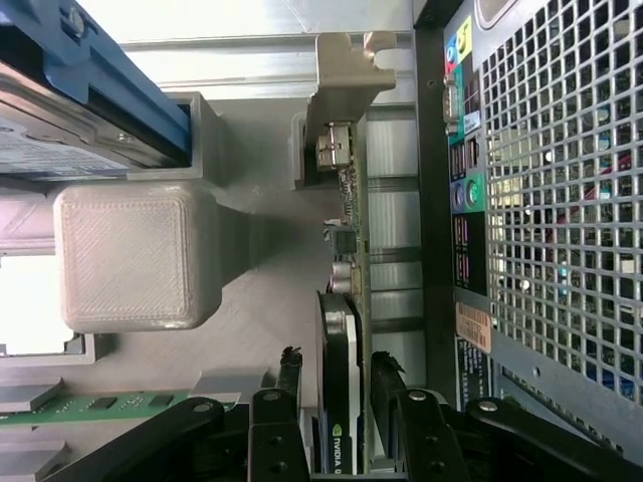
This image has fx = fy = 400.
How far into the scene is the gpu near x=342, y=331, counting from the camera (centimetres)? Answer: about 14.1 centimetres
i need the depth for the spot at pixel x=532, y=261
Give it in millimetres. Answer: about 135 millimetres
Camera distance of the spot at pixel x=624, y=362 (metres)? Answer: about 0.097 metres
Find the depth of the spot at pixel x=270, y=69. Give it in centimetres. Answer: about 21.5 centimetres
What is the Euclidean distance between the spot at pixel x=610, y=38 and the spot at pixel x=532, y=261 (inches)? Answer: about 2.7 inches
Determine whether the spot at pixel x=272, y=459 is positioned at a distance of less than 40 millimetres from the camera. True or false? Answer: false
